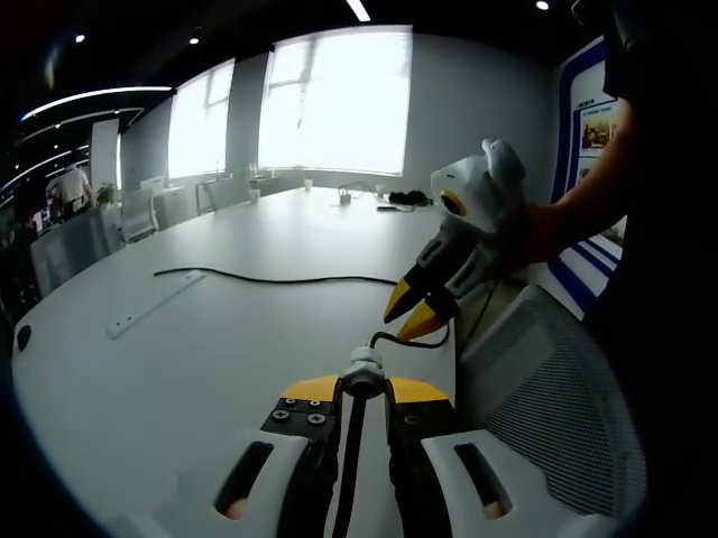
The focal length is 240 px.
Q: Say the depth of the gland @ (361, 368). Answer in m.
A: 0.115 meters.
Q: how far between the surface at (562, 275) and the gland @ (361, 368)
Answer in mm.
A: 1933 millimeters.
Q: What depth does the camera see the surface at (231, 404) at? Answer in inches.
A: 8.9 inches.
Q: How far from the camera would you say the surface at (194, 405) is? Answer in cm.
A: 20.8 centimeters.
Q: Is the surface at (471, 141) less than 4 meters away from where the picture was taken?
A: Yes.
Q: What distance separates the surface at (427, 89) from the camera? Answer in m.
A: 1.724 meters.
